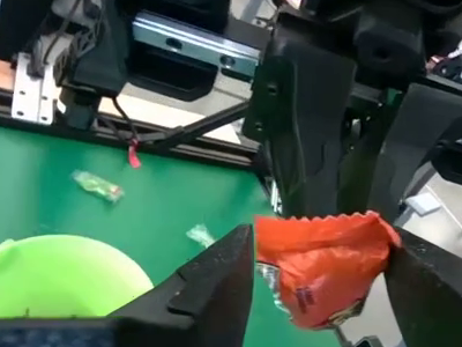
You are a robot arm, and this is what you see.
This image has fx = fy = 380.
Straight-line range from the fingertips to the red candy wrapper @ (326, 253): 1.9 centimeters.
